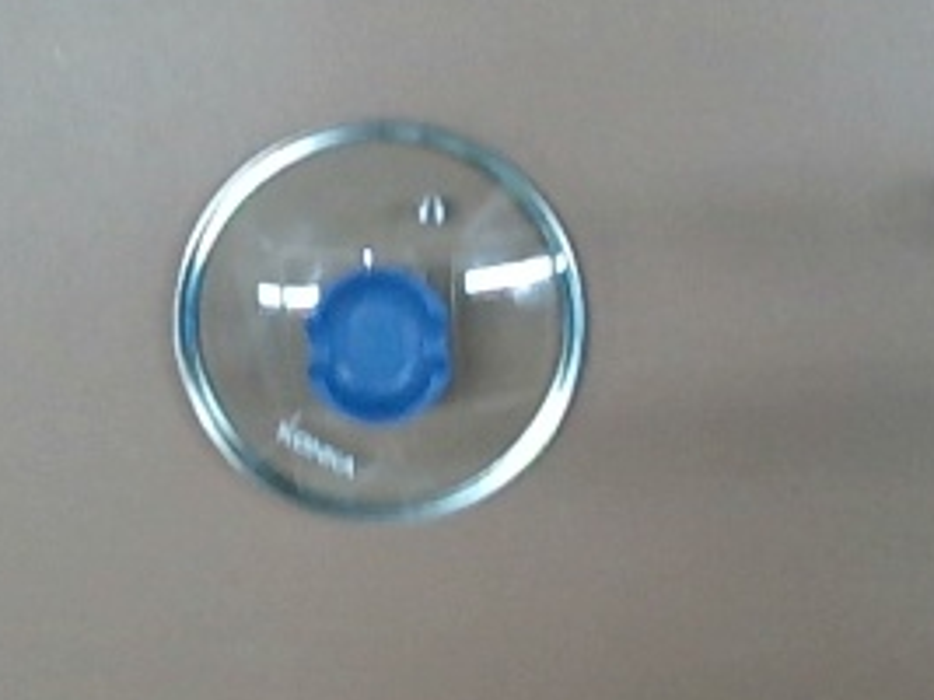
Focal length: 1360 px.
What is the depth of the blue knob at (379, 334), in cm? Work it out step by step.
Physical span ≈ 6.0 cm
Edges: (379, 267), (379, 421)
Span in pixels = 421 − 267 = 154 px
Depth = focal length × physical span / span in pixels = 1360 × 6.0 / 154 = 53.0 cm
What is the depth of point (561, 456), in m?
0.596
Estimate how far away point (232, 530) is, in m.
0.593
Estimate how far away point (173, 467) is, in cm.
58.6
